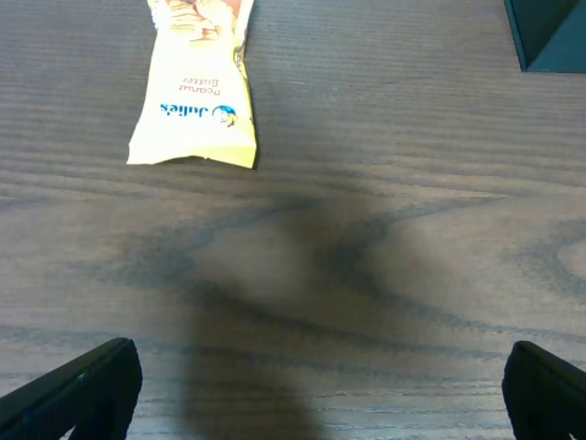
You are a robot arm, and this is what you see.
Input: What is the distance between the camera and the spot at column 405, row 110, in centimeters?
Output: 23.8
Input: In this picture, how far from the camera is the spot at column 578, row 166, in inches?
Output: 8.9
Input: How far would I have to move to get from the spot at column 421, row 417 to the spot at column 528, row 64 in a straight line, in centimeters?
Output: 22.5
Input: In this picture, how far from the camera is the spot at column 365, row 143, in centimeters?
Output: 23.0
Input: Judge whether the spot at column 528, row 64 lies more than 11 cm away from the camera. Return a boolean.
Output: True
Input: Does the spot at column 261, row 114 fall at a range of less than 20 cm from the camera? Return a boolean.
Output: False
